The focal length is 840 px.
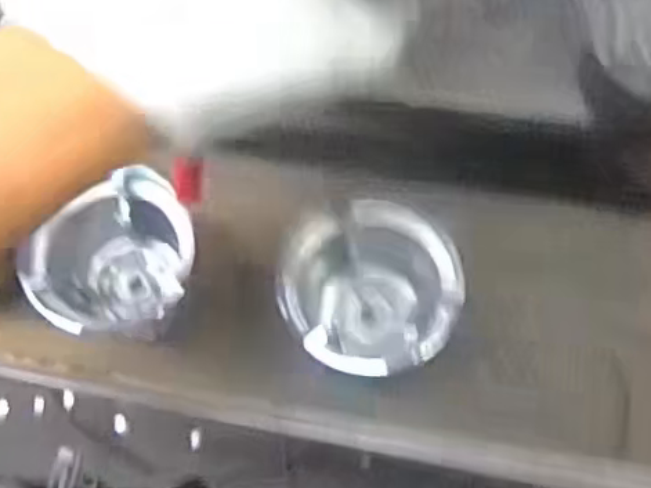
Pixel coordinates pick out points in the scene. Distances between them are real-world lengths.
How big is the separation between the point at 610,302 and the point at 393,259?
0.425 ft

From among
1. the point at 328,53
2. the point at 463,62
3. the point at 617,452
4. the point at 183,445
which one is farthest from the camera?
the point at 183,445

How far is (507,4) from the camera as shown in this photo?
430mm

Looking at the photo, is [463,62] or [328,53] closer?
[328,53]

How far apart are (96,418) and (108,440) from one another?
0.038 metres

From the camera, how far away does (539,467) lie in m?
0.475

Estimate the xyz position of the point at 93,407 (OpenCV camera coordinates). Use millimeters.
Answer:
(-351, 247, 1259)

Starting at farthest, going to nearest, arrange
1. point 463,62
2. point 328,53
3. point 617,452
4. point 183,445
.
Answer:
1. point 183,445
2. point 617,452
3. point 463,62
4. point 328,53

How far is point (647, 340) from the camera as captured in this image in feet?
1.623

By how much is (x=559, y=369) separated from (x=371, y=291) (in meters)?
0.118

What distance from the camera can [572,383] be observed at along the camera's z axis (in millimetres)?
492

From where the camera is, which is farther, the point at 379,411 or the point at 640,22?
the point at 379,411

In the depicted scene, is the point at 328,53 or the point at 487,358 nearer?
the point at 328,53

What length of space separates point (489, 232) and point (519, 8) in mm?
130

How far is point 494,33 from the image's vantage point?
43.0 centimetres

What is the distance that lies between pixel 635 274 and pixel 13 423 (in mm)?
1021

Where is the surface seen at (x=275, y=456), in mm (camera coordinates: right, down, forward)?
(-72, 308, 1215)

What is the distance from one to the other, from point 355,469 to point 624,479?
2.626 feet

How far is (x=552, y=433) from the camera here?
0.484m

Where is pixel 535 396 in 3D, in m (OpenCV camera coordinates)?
(0.120, 0.087, 0.488)

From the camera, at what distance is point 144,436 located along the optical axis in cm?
128.0

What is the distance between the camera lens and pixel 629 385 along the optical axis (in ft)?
1.609

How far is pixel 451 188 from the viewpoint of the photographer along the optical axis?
20.00 inches
